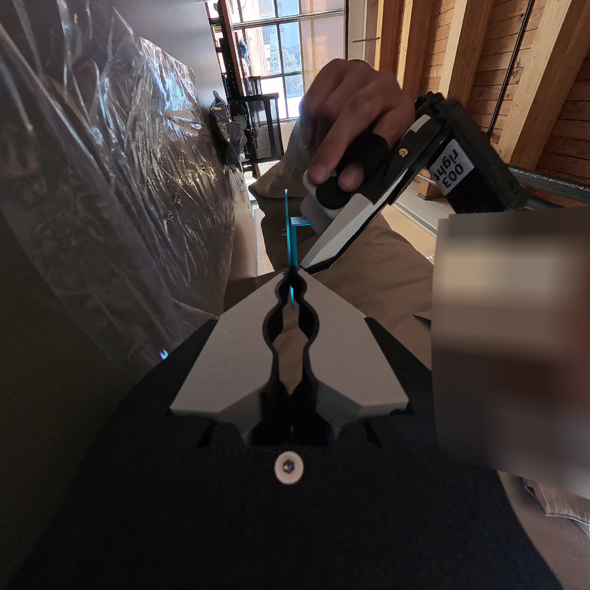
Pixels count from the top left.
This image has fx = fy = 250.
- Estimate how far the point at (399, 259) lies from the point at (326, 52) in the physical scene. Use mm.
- 6628mm.
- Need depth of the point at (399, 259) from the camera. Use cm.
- 38.3cm.
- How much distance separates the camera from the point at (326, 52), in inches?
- 195.4in.
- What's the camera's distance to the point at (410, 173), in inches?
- 7.6in.
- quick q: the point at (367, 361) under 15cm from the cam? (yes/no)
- Yes.
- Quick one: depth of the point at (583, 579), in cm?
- 19.4cm.
